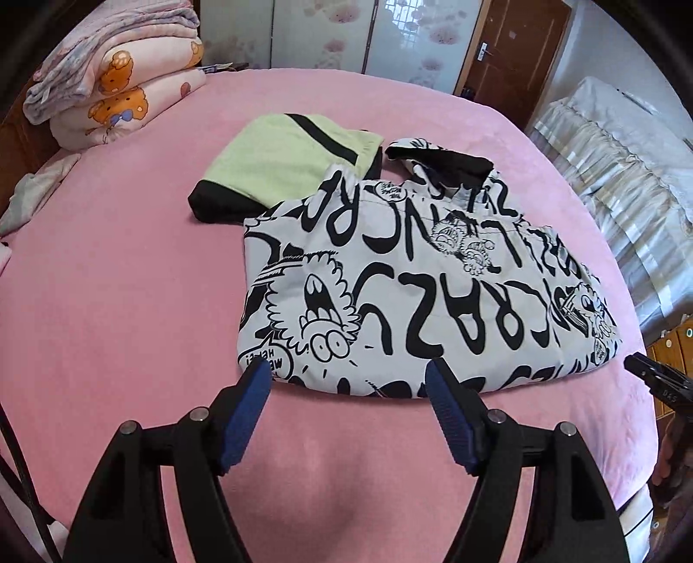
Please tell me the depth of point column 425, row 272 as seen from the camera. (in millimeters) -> 320 mm, roughly.
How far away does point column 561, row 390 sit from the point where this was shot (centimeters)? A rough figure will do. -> About 27 cm from the camera.
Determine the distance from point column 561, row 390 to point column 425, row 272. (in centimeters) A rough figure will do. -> approx 27 cm
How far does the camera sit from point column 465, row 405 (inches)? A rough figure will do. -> I'd estimate 3 in.
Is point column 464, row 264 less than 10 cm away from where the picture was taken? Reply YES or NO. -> NO
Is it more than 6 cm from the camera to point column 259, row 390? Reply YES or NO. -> YES
